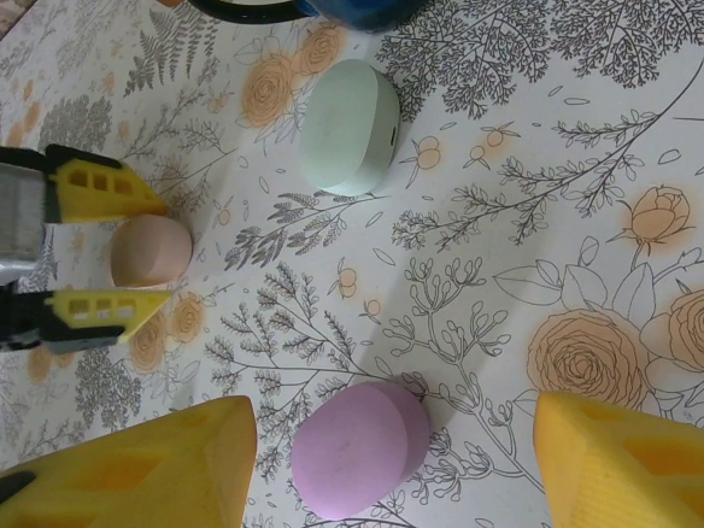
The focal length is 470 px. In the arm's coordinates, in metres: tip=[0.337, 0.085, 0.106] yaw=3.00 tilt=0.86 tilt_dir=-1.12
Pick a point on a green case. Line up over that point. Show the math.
Green case: pixel (350, 125)
Spot straight below the gripper: (533, 386)
Offset right in the picture: about -0.060 m
Offset up in the picture: about 0.107 m
Picture right, in the arm's axes = (cos(yaw), sin(yaw)) = (cos(3.00), sin(3.00)) = (-0.990, 0.141)
Picture up, in the arm's axes = (-sin(yaw), cos(yaw)) = (-0.141, -0.990)
Move = offset right * picture right + offset up * picture up = -0.060 * (-0.990, 0.141) + 0.107 * (-0.141, -0.990) = (0.044, -0.114) m
Target = tip + move = (0.337, 0.085) + (0.044, -0.114) = (0.381, -0.029) m
Length of the move = sqrt(0.044^2 + (-0.114)^2) = 0.122 m
Lined up before the move (within 0.02 m)? 0.122 >= 0.02, so no
